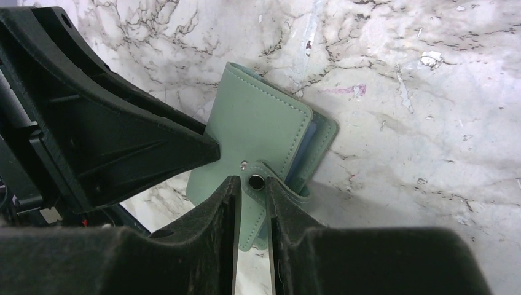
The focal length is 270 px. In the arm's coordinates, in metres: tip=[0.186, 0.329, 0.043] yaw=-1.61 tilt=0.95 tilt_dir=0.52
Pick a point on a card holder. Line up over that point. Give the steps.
Card holder: pixel (274, 135)
Going straight down, the gripper lands at: (258, 180)
Offset right in the picture ≈ 0.007 m
Offset up in the picture ≈ 0.026 m
Picture right, in the arm's axes = (cos(yaw), sin(yaw)) = (cos(-1.61), sin(-1.61)) = (-0.039, -0.999)
Picture up, in the arm's axes = (-sin(yaw), cos(yaw)) = (0.999, -0.039)
Move = offset right · picture right + offset up · picture up = 0.007 · (-0.039, -0.999) + 0.026 · (0.999, -0.039) = (0.026, -0.008) m
Target = tip + move = (0.186, 0.329) + (0.026, -0.008) = (0.212, 0.321) m
Distance to move = √(0.026² + (-0.008)²) = 0.027 m
Already lined up (within 0.02 m)? 0.027 ≥ 0.02, so no
